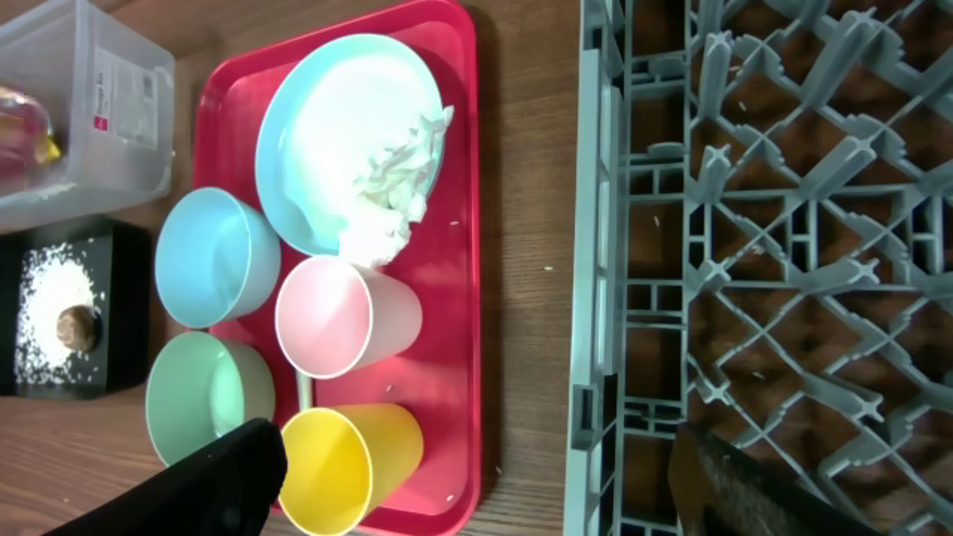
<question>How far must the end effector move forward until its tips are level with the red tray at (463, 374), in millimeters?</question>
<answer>Approximately 214 mm.</answer>
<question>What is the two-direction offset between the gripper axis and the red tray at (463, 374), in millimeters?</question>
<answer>Left: 7 mm, down: 145 mm.</answer>
